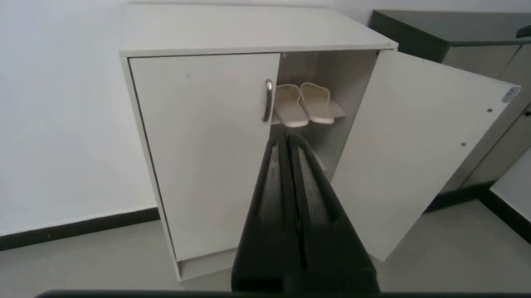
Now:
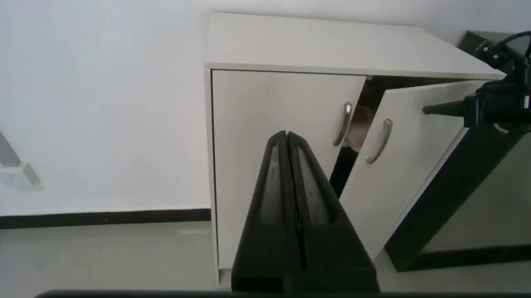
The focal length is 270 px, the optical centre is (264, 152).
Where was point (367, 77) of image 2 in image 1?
[281, 54]
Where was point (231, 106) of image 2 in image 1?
[155, 93]
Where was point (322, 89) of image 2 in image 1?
[242, 69]
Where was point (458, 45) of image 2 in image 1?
[365, 23]
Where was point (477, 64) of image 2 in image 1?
[375, 36]
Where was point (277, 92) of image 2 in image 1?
[199, 75]
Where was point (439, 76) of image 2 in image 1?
[344, 49]
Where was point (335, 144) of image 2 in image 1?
[264, 120]
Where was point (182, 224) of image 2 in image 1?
[136, 227]
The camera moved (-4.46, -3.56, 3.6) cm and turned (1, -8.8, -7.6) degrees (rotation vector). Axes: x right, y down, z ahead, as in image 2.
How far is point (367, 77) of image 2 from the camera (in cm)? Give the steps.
Same point in image 1: (281, 54)
Lens distortion: small
Corrected for the turn = (281, 54) rotated by (-1, 8.8, 7.6) degrees = (336, 63)
Parallax in x = 336 - 367 = -31 px
Pixels from centre = 336 - 264 = 72 px
Depth = (focal length · move right - pixels from centre · move ahead) / parallax = (270 · (-4.46) - 72 · 3.6) / (-31) = (-1204.2 - 259.2) / (-31) = -1463.4 / (-31) = 47.2 cm
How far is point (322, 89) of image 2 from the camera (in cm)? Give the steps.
Same point in image 1: (242, 69)
Lens distortion: small
Corrected for the turn = (242, 69) rotated by (-1, 8.8, 7.6) degrees = (294, 75)
Parallax in x = 294 - 322 = -28 px
Pixels from centre = 294 - 264 = 30 px
Depth = (focal length · move right - pixels from centre · move ahead) / parallax = (270 · (-4.46) - 30 · 3.6) / (-28) = (-1204.2 - 108) / (-28) = -1312.2 / (-28) = 46.9 cm
